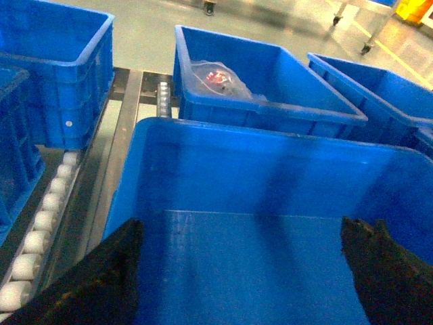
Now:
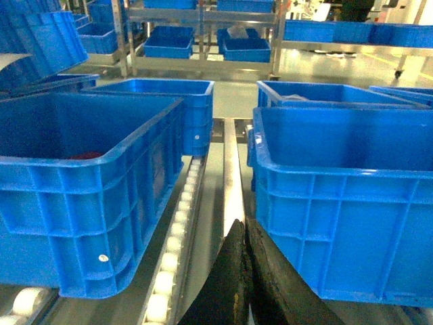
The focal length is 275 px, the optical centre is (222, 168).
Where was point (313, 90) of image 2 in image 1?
[244, 48]
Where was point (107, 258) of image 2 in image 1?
out of view
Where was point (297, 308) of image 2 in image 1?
on the gripper
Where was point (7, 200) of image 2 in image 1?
out of view
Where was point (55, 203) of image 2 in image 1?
out of view
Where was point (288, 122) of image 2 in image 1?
[194, 144]
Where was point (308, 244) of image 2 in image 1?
out of view
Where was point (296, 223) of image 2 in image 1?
out of view
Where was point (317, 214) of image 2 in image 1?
out of view
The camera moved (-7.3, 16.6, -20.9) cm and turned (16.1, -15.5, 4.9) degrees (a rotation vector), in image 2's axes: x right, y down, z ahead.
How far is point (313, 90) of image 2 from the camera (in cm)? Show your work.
Match in image 1: (244, 48)
Lens distortion: small
Without the rotation = (244, 48) rotated by (-16.1, 15.5, -4.9) degrees = (311, 124)
Shift in y = 124 - 90 = 34 px
Pixels from centre = 124 - 168 = -44 px
Depth = (focal length · move down - pixels from centre · move ahead) / shift = (275 · 16.6 - (-44) · (-20.9)) / 34 = (4565 - 919.6) / 34 = 3645.4 / 34 = 107.2 cm
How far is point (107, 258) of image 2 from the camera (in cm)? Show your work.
Match in image 1: out of view, so can't triangulate
Estimated depth ≈ 27.9 cm
